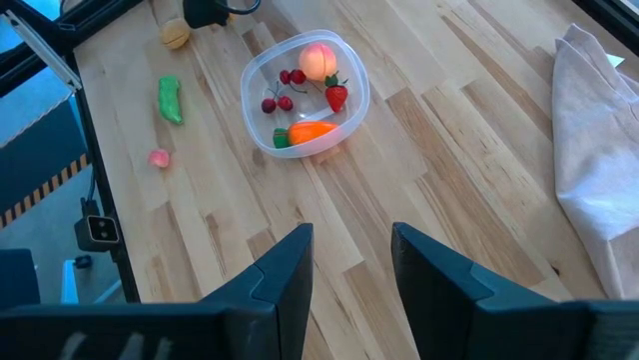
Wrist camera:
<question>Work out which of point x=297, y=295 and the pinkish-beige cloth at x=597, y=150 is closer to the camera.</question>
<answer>point x=297, y=295</answer>
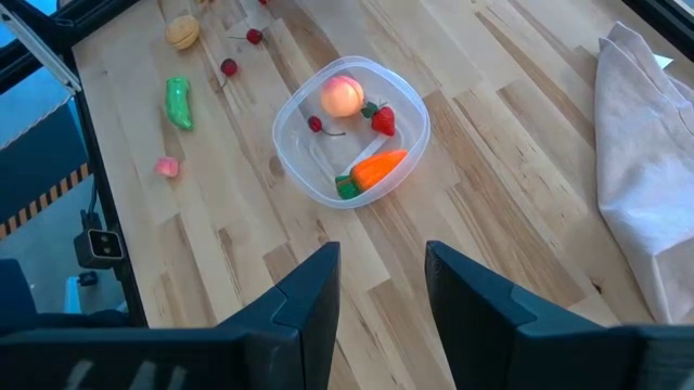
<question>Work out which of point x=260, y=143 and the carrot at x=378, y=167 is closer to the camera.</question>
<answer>carrot at x=378, y=167</answer>
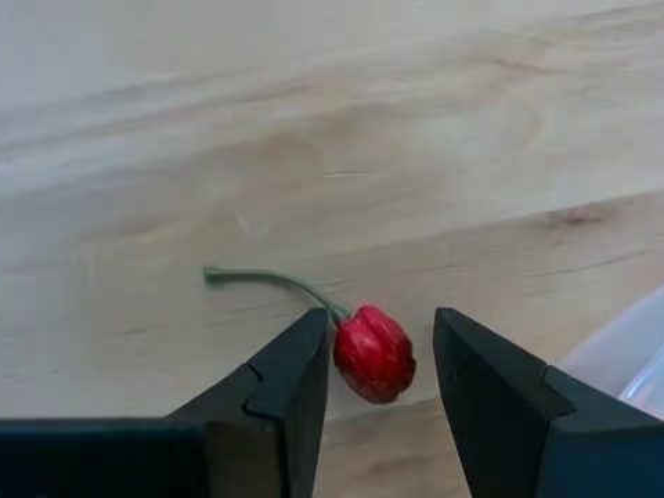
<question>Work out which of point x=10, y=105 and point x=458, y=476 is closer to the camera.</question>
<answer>point x=10, y=105</answer>
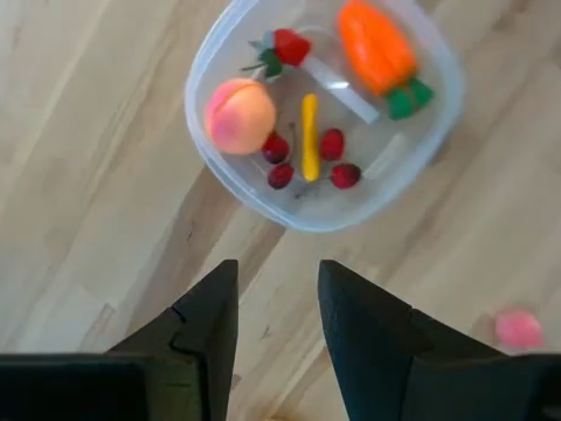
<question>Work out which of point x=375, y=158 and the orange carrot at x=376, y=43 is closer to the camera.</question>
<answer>orange carrot at x=376, y=43</answer>
